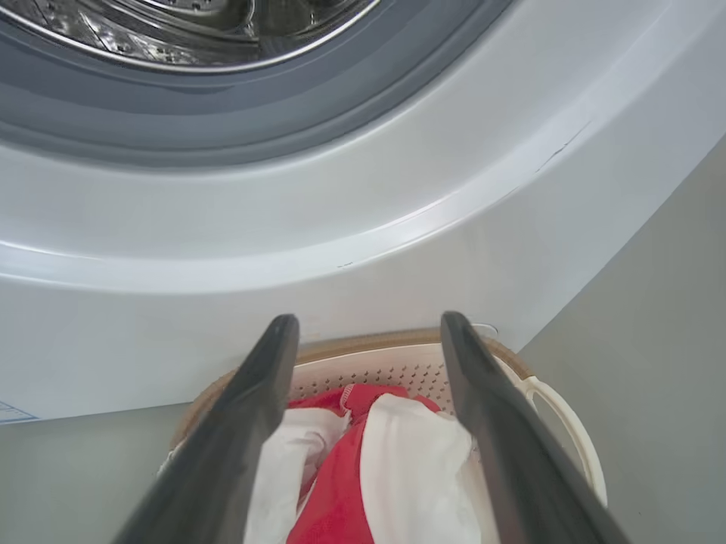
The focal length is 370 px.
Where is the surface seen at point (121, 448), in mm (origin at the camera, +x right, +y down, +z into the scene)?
(-243, 178, 358)

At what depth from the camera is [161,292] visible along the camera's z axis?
244mm

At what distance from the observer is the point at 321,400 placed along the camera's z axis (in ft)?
0.993

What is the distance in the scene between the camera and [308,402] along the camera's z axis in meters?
0.301

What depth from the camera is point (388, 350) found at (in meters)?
0.305

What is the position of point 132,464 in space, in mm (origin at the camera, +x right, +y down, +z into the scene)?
(-227, 190, 351)

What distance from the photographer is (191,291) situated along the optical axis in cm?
24.8

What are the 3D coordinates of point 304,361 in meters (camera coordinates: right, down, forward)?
(-0.046, 0.071, 0.289)

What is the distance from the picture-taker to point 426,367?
0.320m

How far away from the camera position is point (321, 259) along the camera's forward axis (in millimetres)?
239

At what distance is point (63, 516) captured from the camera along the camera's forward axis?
0.319m

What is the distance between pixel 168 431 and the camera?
370 mm
